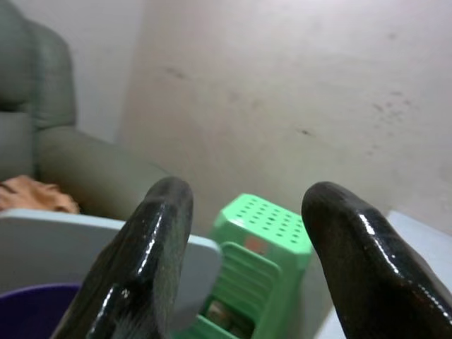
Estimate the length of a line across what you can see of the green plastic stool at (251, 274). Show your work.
Real size ≈ 33.3 cm
Opposite edges: (239, 314), (273, 204)
Size in pixels = √((273 − 239)² + (314 − 204)²) = 115 px
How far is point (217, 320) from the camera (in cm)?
82.0
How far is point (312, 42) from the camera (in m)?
0.952
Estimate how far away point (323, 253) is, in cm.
8.8
